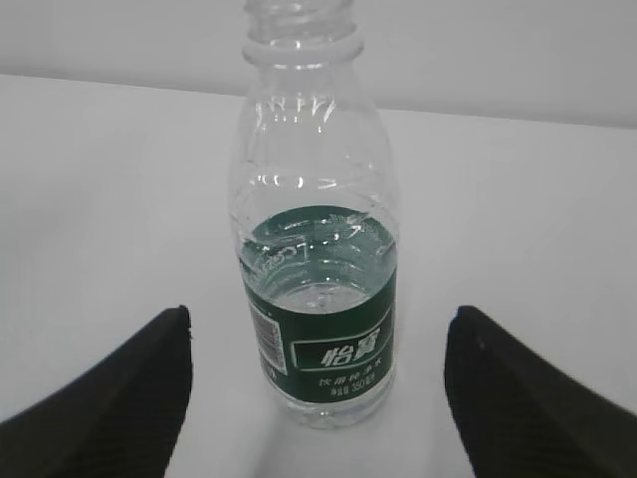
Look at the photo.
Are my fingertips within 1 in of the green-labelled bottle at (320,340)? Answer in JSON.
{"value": false}
